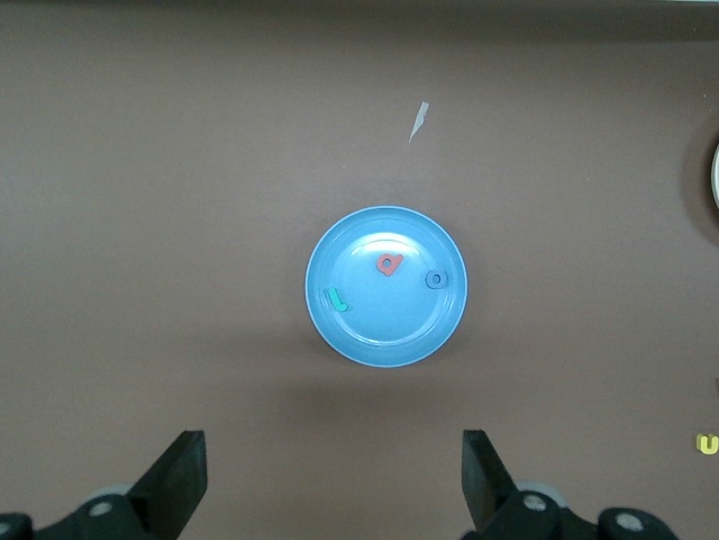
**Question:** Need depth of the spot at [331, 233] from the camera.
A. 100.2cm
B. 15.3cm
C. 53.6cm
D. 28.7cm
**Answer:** C

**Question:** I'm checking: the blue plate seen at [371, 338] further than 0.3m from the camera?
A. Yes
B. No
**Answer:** A

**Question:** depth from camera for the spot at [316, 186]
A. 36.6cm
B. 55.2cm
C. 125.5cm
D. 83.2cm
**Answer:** B

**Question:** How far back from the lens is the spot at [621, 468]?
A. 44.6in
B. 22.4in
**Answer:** B

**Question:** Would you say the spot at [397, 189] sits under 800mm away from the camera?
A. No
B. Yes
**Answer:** B

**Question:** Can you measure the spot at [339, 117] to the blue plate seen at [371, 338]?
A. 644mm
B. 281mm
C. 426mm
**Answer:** B

